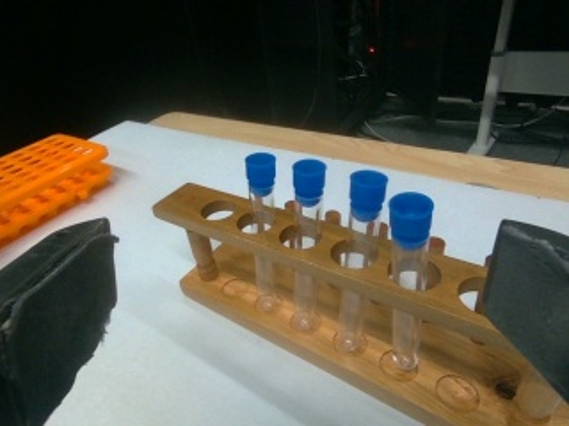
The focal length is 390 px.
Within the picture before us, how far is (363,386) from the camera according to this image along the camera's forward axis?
0.218 metres

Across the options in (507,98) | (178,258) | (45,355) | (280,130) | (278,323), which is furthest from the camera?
(507,98)

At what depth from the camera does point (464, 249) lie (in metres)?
0.307

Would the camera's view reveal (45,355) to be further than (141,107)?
No

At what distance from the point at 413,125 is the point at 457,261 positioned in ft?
6.353

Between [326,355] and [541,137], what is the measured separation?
186.9 centimetres

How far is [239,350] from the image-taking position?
0.252 metres

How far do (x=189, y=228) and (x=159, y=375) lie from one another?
9.8 cm

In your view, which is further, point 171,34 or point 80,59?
point 171,34

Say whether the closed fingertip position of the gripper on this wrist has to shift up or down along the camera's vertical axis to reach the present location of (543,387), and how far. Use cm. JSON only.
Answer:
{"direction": "down", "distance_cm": 6.6}

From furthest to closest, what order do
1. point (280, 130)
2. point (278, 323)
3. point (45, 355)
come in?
point (280, 130) → point (278, 323) → point (45, 355)

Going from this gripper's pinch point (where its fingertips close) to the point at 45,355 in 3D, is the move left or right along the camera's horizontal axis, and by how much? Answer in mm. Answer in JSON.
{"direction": "left", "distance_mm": 42}

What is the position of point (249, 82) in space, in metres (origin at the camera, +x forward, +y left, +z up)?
(1.668, 0.153, 0.567)

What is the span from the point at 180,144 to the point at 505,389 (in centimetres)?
46.7

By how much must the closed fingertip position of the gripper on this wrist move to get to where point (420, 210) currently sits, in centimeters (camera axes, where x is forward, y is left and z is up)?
(3.7, -5.0, 0.7)

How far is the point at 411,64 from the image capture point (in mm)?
1773

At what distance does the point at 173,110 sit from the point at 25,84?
0.681 m

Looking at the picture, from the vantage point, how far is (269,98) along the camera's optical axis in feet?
5.521

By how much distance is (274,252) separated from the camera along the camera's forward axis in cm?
20.1

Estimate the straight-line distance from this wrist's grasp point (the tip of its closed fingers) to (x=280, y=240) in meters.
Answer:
0.098

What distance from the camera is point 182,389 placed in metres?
0.233

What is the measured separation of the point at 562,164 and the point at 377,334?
1.657 meters

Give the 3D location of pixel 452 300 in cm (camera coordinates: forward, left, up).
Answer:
(16.3, -6.8, -3.6)

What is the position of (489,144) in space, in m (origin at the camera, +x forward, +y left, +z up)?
(1.661, -0.851, 0.285)

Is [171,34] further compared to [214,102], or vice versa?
[214,102]

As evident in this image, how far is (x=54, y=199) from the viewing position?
1.343 feet

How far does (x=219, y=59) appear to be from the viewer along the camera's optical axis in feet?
5.436
